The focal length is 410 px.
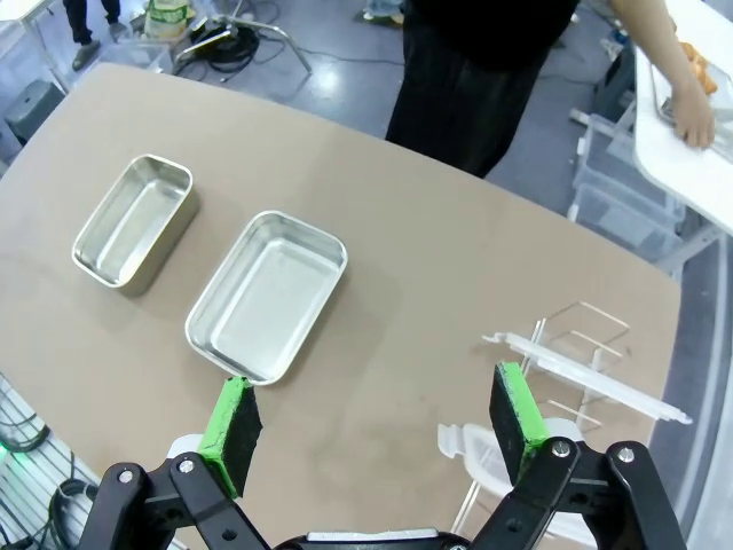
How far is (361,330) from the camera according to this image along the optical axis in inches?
18.96

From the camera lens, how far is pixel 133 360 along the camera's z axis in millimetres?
468

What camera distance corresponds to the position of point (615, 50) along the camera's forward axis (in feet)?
6.297

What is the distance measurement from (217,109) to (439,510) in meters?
0.658

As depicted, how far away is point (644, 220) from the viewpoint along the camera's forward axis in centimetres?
137.3

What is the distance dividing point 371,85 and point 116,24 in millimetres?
1841

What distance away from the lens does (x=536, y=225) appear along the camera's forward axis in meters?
0.528

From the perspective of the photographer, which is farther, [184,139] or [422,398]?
[184,139]

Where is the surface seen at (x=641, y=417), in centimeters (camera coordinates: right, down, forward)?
(34.9, 16.8, 42.9)

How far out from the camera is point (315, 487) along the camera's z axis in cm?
41.9

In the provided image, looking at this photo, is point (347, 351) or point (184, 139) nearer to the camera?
point (347, 351)

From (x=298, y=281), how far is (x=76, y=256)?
0.311m

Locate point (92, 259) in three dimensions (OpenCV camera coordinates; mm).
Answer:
(-389, -36, 500)

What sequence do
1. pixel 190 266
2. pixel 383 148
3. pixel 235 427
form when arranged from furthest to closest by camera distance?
pixel 383 148 → pixel 190 266 → pixel 235 427

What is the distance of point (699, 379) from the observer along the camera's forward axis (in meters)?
1.342

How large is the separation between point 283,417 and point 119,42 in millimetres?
2542

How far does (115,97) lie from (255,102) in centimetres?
31.6

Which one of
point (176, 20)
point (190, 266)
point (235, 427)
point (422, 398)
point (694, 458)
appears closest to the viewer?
point (235, 427)

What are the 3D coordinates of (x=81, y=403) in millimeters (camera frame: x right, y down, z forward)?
(-378, 158, 446)

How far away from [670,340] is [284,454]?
1.723 ft

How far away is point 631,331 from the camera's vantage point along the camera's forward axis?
473mm

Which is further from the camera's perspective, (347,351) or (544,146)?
(544,146)

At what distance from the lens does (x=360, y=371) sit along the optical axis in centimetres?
46.5
